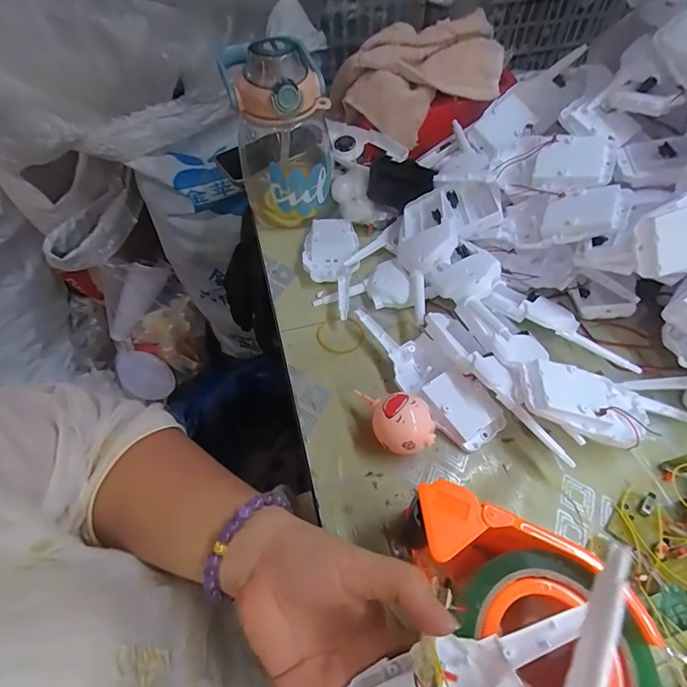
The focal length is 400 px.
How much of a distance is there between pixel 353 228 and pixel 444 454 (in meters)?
0.286

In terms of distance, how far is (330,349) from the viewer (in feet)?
1.318

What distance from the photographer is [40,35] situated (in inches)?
23.25

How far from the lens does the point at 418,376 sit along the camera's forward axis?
0.376 meters

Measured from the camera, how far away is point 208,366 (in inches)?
41.14

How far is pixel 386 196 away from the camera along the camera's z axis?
481mm

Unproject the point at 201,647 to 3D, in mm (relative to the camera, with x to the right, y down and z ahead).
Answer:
(-98, 211, 276)

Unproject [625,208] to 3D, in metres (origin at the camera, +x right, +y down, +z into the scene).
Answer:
(0.249, -0.120, 0.351)

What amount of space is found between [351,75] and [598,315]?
1.273 ft

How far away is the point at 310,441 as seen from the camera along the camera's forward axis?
1.118ft

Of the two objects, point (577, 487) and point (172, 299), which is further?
point (172, 299)

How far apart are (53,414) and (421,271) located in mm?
330

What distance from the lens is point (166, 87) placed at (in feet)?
1.866

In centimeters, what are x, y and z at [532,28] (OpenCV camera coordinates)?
(50.5, -84.0, 106.0)

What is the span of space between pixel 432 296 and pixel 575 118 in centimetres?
22.3

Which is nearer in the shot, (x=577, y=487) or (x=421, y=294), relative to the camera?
(x=577, y=487)

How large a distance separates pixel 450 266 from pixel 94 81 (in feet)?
2.398

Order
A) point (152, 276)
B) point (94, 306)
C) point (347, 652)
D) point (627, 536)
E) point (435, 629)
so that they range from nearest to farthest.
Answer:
point (435, 629) < point (347, 652) < point (627, 536) < point (152, 276) < point (94, 306)

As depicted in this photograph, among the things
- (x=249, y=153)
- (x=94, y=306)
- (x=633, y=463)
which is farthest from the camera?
(x=94, y=306)

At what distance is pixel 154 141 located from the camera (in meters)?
0.635

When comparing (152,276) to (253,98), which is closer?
(253,98)

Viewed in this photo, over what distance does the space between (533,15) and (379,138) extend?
914 mm

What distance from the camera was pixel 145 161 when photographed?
0.653m
